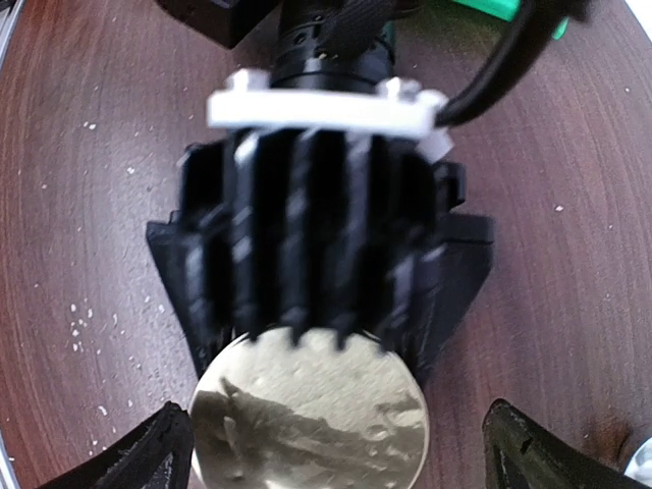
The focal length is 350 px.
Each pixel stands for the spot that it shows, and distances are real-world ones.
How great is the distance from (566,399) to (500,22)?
0.28 metres

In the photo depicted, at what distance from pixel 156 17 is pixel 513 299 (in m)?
0.31

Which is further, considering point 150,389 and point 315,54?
point 150,389

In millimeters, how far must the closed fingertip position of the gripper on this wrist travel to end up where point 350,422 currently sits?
11

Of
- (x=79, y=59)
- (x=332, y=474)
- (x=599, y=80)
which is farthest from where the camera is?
(x=599, y=80)

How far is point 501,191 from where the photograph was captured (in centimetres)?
19.0

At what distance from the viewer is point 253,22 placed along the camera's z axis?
148 mm

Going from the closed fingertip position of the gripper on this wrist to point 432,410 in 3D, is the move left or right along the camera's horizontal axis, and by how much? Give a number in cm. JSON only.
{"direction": "right", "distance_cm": 5.3}

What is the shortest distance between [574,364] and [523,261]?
0.08 m

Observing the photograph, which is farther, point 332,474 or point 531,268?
point 531,268

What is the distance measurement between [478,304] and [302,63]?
0.490 ft

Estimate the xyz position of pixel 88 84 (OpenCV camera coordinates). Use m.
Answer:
(-0.173, -0.113, 0.186)

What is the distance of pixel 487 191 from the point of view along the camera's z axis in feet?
0.62

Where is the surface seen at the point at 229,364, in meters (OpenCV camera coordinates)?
(-0.032, 0.039, 0.103)

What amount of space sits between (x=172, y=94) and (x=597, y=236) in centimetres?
29.7

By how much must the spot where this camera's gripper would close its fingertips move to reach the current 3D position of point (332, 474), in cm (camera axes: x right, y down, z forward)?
(-0.1, 2.2, 0.5)

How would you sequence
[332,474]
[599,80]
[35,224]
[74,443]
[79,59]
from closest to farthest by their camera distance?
[332,474]
[74,443]
[35,224]
[79,59]
[599,80]

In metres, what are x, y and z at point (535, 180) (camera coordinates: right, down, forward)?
(0.131, -0.039, 0.193)

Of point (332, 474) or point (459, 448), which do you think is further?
point (459, 448)

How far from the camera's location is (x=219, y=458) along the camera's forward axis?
95 millimetres

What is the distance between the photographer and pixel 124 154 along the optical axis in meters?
0.18

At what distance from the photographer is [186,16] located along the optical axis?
0.13 m

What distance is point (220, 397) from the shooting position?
0.328 feet

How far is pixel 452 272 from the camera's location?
0.363ft

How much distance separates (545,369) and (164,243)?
0.698 feet

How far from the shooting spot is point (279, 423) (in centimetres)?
10.0

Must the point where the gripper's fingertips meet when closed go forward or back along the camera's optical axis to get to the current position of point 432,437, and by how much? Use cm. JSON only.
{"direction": "forward", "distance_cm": 7.1}
